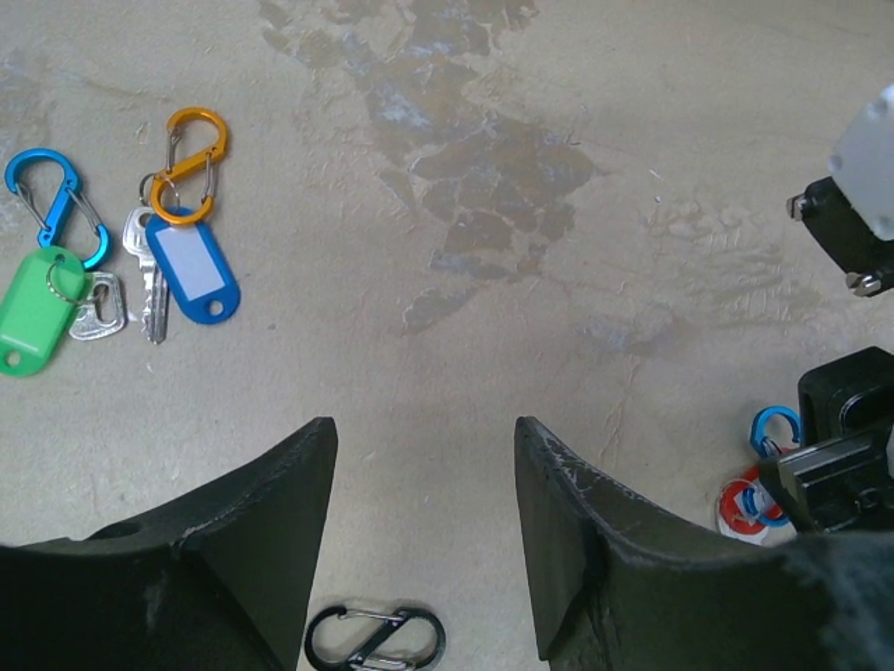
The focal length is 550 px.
For the blue tag at (196, 266) and the green tag at (35, 315), which is closer to the gripper's fingertips?
(A) the green tag (B) the blue tag
-> B
Is the black clip at (375, 639) positioned to the right of the end effector?
(A) No (B) Yes
-> A
vertically in the picture, does the broader key at (94, 311) go down or up to reach the orange clip at (187, 165)?
(A) up (B) down
-> A
Which lateral direction should the orange clip at (187, 165) be displaced in so that it is horizontally centred in the frame, the camera remaining stationary?
(A) left (B) right
-> B
